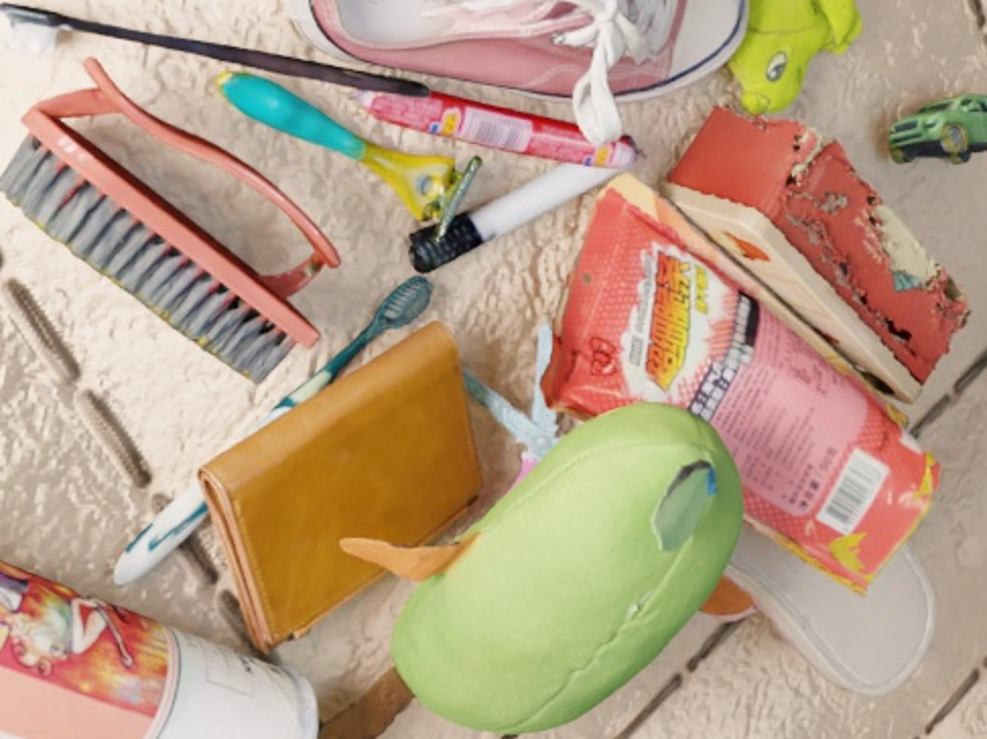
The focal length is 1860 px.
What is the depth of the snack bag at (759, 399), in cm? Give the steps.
Opposite edges: (577, 255), (903, 548)
Actual span across the view ~ 20.8 cm
Apparent span = sqrt((903 - 577)**2 + (548 - 255)**2) = 438 px
Distance from the camera = focal length * actual span / apparent span = 1860 * 20.8 / 438 = 88.3 cm
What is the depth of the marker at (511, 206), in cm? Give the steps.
Opposite edges: (408, 258), (633, 152)
Actual span across the view ~ 11.6 cm
Apparent span = sqrt((633 - 408)**2 + (258 - 152)**2) = 249 px
Distance from the camera = focal length * actual span / apparent span = 1860 * 11.6 / 249 = 86.7 cm
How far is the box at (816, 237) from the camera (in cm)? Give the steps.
Opposite edges: (699, 127), (950, 349)
Actual span across the view ~ 16.9 cm
Apparent span = sqrt((950 - 699)**2 + (349 - 127)**2) = 335 px
Distance from the camera = focal length * actual span / apparent span = 1860 * 16.9 / 335 = 93.8 cm
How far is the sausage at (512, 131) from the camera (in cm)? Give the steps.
Opposite edges: (358, 97), (636, 159)
Actual span across the view ~ 13.0 cm
Apparent span = sqrt((636 - 358)**2 + (159 - 97)**2) = 285 px
Distance from the camera = focal length * actual span / apparent span = 1860 * 13.0 / 285 = 84.8 cm
